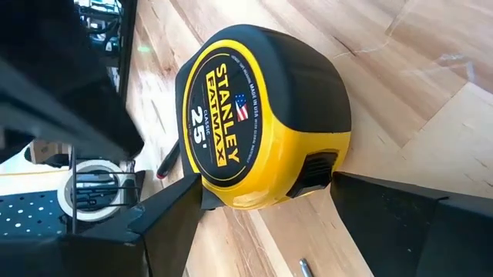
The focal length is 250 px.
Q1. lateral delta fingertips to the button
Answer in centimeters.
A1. 1.5 centimeters right

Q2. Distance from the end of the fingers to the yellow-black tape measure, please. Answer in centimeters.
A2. About 3.6 centimeters

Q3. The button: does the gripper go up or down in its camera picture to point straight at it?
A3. Up

